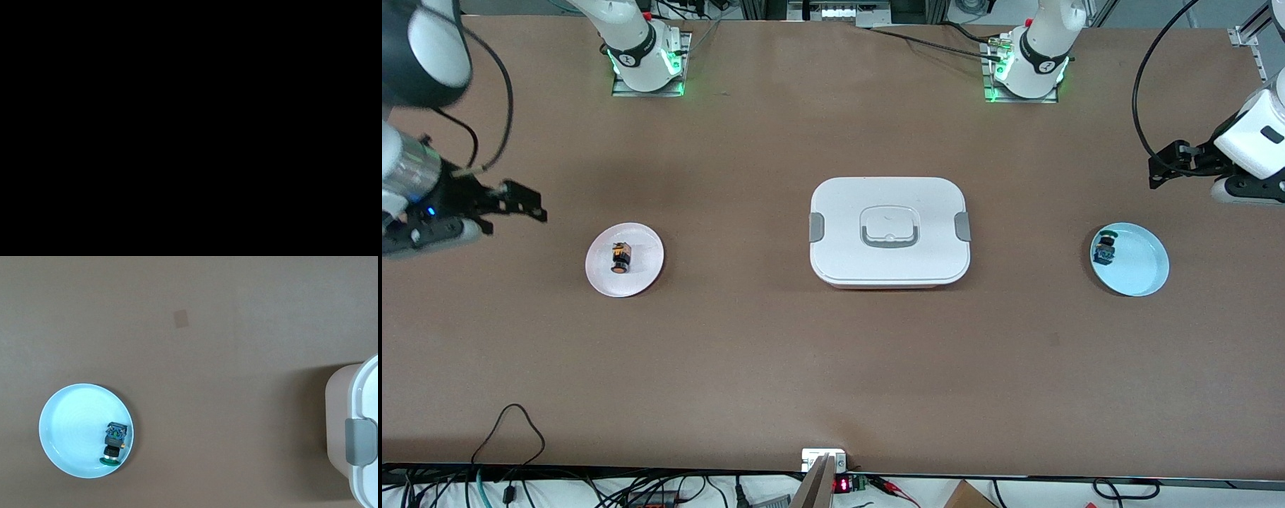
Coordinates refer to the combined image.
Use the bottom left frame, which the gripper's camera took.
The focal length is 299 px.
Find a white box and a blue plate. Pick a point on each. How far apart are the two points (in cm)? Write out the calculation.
White box: at (374, 436), depth ≈ 39.8 cm
Blue plate: at (70, 430), depth ≈ 58.4 cm
Difference across the image ≈ 46.3 cm
Depth difference = 58.4 − 39.8 = 18.6 cm
Distance = √(difference across the image² + depth difference²) = √(46.3² + 18.6²) = 49.9 cm
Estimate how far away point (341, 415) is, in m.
0.45
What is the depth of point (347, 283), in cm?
50.4
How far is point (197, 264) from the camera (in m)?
0.52
